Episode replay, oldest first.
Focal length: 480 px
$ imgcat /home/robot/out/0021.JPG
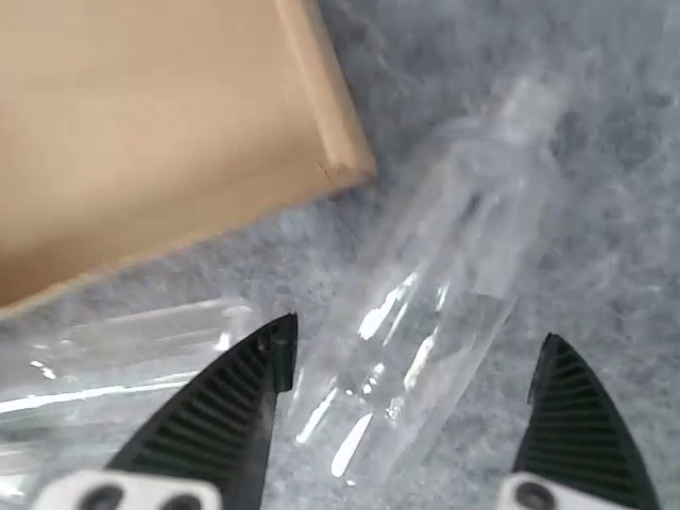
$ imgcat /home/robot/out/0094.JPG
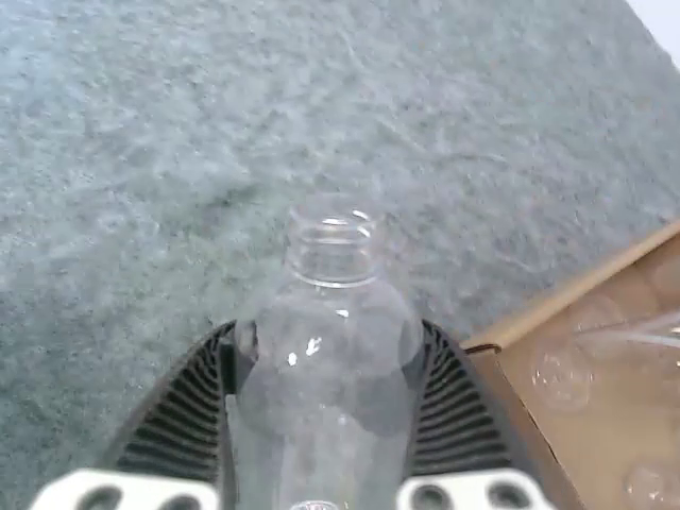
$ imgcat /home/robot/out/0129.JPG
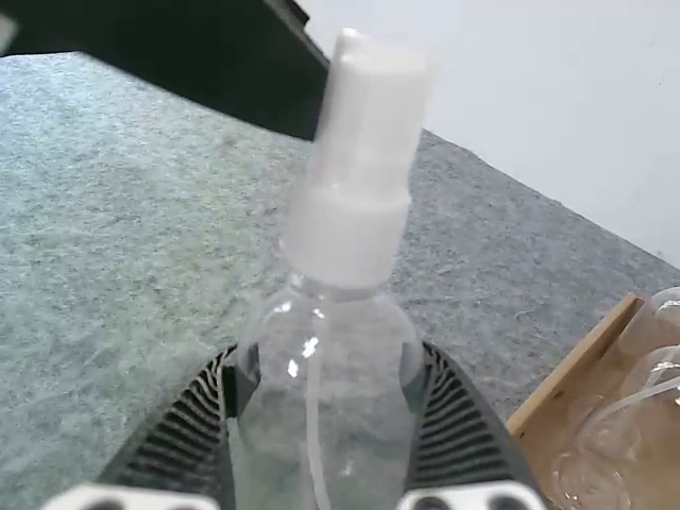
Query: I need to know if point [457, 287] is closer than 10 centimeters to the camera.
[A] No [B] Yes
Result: [A]
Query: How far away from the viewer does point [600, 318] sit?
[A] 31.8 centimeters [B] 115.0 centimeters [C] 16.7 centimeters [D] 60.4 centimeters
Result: [A]
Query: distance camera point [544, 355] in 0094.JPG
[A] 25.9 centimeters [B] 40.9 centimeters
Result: [A]
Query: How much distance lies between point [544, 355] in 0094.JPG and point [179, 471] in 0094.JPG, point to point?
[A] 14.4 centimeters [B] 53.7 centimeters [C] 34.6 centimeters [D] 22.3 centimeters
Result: [D]
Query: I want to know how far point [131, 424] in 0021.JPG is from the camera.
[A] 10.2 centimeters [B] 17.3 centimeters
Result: [B]
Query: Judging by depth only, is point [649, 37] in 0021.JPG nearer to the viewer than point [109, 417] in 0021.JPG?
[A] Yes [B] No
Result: [A]
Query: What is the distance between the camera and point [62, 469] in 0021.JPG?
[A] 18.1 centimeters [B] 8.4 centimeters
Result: [A]
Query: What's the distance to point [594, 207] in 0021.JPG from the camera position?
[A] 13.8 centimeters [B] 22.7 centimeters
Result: [A]
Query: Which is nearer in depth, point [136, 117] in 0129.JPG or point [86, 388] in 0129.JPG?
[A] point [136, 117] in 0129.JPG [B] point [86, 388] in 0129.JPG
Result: [B]
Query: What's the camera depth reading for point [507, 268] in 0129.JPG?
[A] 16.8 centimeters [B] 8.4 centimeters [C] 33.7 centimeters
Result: [C]
